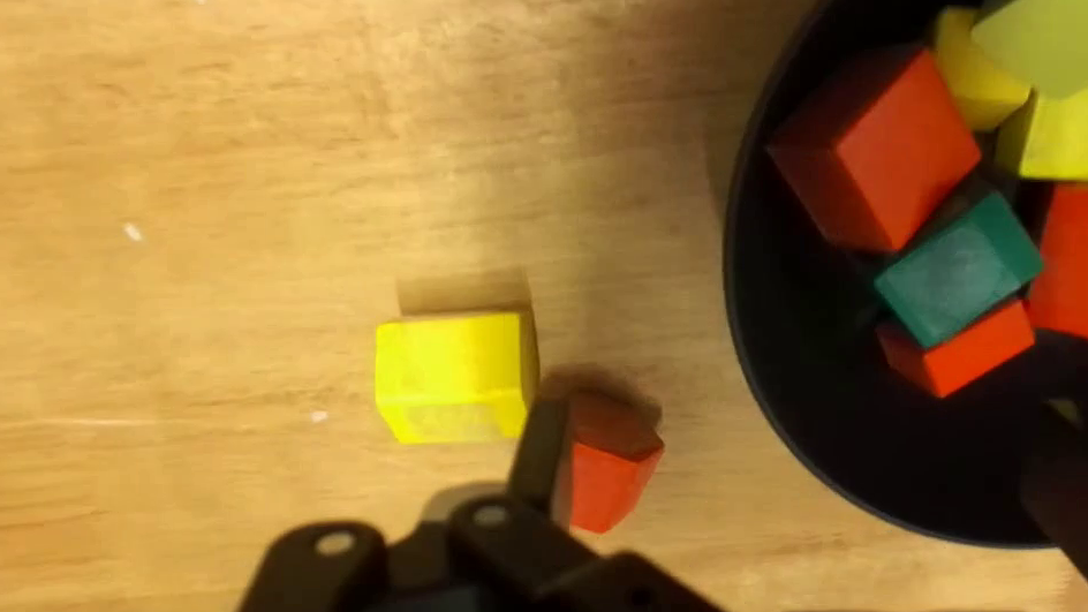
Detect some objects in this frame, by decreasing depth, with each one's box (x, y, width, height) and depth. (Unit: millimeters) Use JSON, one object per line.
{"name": "red block", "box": [569, 391, 95, 143], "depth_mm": 248}
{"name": "red block", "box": [878, 299, 157, 99], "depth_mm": 233}
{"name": "yellow block", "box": [376, 311, 162, 133], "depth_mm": 232}
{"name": "yellow block", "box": [932, 7, 98, 124], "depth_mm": 217}
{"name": "green block", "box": [874, 182, 169, 166], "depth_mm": 212}
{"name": "red block", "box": [768, 50, 213, 202], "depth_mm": 200}

